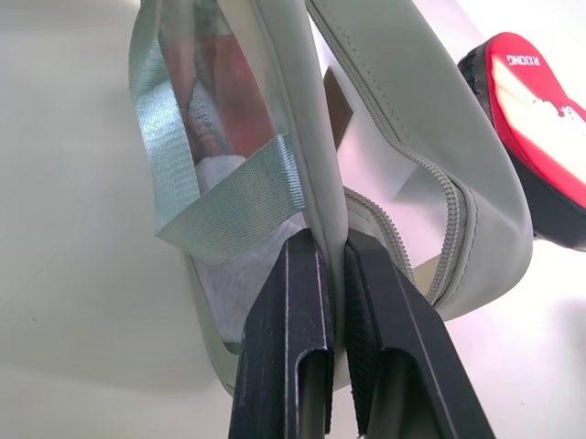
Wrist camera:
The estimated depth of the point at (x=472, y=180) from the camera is 11.4 centimetres.
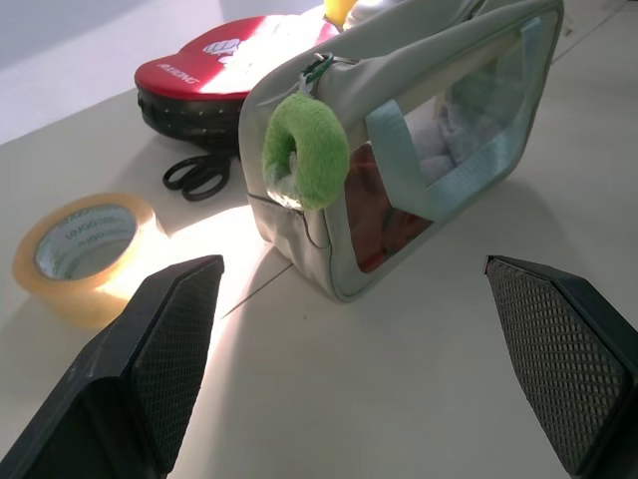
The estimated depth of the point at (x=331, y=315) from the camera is 28.8 centimetres.
